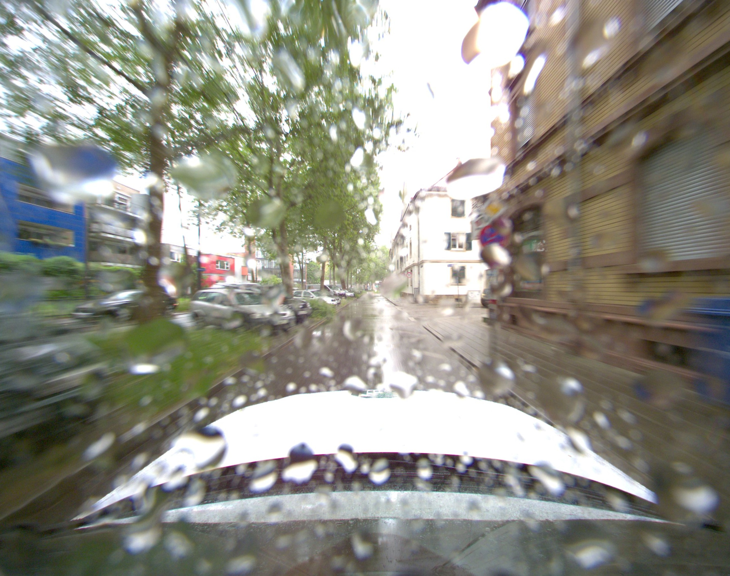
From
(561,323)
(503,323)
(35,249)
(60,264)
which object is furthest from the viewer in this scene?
(35,249)

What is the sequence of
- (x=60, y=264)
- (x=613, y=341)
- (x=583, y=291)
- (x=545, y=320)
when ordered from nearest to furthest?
(x=613, y=341) < (x=583, y=291) < (x=545, y=320) < (x=60, y=264)

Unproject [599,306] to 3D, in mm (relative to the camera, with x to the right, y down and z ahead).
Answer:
(4449, 389, 5295)

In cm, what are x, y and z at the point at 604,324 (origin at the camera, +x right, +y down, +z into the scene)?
(441, 72, 513)

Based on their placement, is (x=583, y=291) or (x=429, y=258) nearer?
(x=583, y=291)

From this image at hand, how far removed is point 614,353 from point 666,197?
8.63 feet

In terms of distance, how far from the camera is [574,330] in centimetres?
568

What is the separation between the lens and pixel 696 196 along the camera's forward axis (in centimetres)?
384

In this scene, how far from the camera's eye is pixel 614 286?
4959mm

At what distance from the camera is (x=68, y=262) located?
66.2 feet

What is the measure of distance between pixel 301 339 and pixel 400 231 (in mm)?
33887

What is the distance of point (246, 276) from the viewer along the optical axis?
5714 cm

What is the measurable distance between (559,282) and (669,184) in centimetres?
260

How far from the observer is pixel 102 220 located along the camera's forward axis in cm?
2782

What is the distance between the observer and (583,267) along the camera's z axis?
5.66m

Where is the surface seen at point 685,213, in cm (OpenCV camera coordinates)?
(461, -104, 398)

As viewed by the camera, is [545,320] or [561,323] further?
[545,320]

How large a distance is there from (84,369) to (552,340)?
808cm

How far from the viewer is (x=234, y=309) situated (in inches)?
337

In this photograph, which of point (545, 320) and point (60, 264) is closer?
point (545, 320)

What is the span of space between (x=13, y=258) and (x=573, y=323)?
30196 mm

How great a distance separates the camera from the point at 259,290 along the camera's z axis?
327 inches

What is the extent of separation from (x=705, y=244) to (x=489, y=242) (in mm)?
2894
